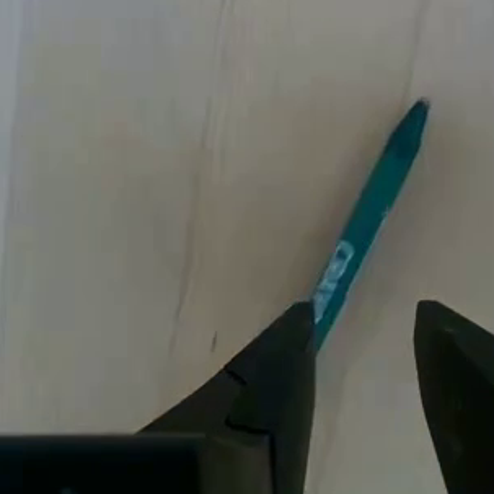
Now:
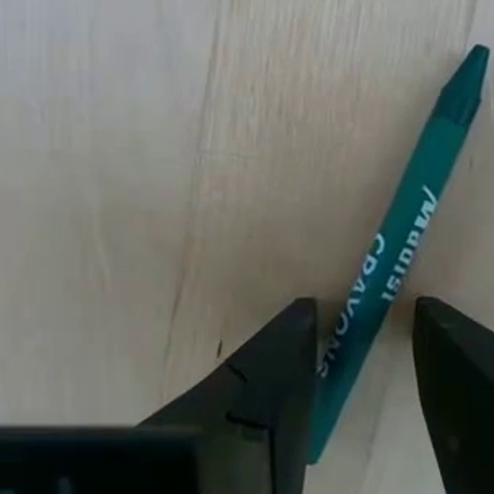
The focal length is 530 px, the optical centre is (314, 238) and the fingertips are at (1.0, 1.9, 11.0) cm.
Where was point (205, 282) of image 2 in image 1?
[203, 285]
